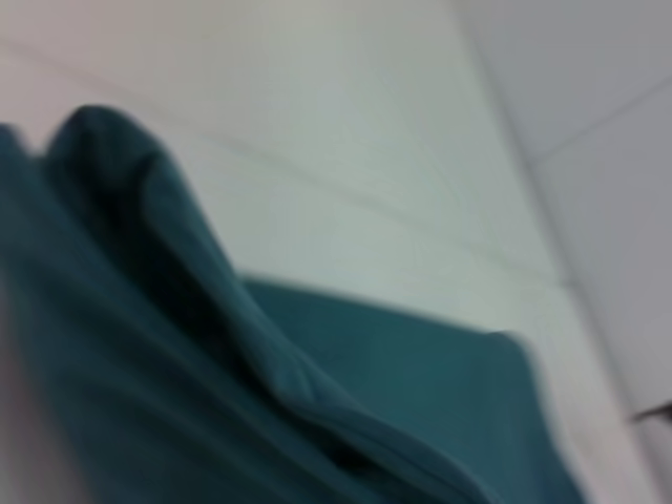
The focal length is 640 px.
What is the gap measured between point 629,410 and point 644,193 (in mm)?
279

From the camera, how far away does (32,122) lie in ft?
1.00

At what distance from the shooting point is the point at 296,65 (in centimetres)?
54.9

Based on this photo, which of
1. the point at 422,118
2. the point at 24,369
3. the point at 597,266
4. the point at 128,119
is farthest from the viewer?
the point at 597,266

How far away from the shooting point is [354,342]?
16.25 inches

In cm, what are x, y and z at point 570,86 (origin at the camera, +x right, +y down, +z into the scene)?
(35.0, -24.7, 93.6)

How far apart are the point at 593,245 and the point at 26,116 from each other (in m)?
0.76

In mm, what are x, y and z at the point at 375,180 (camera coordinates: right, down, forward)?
(41, -67, 562)

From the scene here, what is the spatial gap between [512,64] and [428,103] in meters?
0.30

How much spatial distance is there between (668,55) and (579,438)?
53.2cm

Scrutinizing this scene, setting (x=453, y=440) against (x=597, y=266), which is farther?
(x=597, y=266)

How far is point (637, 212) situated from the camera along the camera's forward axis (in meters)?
0.84

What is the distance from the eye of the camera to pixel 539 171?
948 mm

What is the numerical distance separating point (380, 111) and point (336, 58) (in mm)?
68

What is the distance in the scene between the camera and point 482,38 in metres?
1.05

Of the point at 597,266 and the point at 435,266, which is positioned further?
the point at 597,266

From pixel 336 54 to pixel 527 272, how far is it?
34.6cm

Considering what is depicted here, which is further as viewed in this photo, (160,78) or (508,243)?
(508,243)

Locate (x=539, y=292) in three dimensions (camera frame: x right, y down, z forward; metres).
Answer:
(0.250, 0.043, 0.764)

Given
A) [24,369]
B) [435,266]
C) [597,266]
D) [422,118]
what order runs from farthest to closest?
[597,266] → [422,118] → [435,266] → [24,369]

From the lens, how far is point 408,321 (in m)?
0.48

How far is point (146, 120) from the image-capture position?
367 mm

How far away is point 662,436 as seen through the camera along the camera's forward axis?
2.562 feet
